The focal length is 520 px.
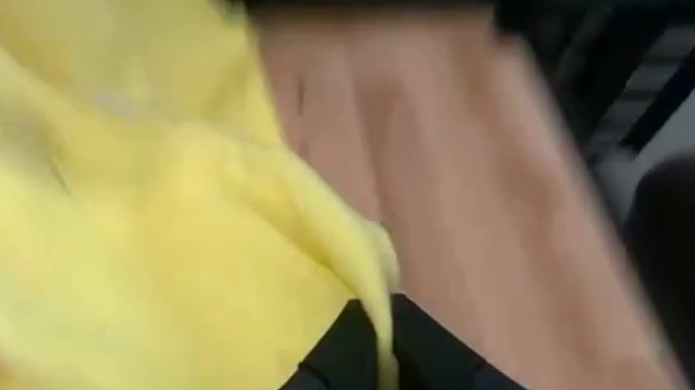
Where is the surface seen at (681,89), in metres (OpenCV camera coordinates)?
(0.336, -0.106, 0.540)

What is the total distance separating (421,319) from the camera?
91mm

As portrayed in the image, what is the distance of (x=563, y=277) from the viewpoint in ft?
1.001

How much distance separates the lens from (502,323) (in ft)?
0.932

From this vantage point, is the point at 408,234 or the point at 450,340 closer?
the point at 450,340

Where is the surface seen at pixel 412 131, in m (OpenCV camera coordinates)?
(0.044, -0.043, 0.366)

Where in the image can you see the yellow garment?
[358,266]

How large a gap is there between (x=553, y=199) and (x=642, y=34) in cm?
24.7

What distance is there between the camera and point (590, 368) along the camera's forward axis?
0.896 feet

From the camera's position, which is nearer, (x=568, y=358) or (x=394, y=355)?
(x=394, y=355)

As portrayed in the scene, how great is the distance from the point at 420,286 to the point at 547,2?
11.52 inches

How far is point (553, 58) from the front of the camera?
0.427m

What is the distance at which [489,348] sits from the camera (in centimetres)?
27.5

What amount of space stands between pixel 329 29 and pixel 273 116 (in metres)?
0.110

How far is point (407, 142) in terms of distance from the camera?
0.359m

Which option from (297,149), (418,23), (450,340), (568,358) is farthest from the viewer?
(418,23)

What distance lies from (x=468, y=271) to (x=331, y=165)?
0.109 m

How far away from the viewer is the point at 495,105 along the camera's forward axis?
39.0 cm
